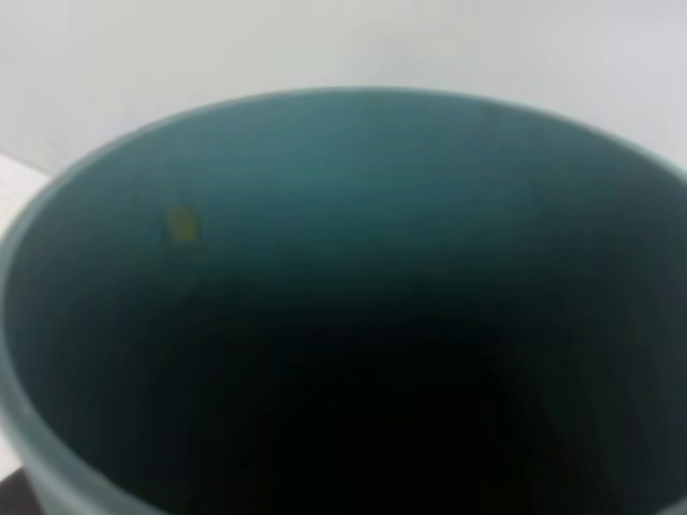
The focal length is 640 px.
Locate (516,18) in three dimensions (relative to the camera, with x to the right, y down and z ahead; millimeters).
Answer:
(85, -118, 318)

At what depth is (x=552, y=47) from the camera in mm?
321

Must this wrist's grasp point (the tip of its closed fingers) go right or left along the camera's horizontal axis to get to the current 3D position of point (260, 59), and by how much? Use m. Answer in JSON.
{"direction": "left", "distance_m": 0.053}

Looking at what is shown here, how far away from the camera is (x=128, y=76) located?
43.0 centimetres

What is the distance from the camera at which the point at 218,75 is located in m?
0.402

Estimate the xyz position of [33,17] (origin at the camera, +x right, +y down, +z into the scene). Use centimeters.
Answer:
(-20.2, -16.1, 43.0)

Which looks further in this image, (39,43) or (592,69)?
(39,43)

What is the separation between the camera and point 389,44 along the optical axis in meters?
0.351

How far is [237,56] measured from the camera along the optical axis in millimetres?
389

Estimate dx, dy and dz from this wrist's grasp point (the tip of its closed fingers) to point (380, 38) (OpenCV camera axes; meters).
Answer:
(0.017, -0.151, 0.230)

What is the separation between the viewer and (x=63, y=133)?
492mm

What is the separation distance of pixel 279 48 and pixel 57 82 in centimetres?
18.3

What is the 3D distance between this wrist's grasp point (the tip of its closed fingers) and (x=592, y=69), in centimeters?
26.5

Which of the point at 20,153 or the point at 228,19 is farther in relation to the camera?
the point at 20,153

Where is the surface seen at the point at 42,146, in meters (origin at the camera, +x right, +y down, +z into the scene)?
(-0.233, -0.090, 0.510)

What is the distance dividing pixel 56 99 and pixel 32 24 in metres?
0.055

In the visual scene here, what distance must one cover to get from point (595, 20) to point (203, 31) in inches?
8.57

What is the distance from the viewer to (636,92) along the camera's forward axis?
321mm

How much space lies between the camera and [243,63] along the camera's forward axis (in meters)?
0.391

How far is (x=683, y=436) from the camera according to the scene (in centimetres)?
8.8

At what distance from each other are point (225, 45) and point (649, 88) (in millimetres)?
233

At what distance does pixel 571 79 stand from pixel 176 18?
228 millimetres
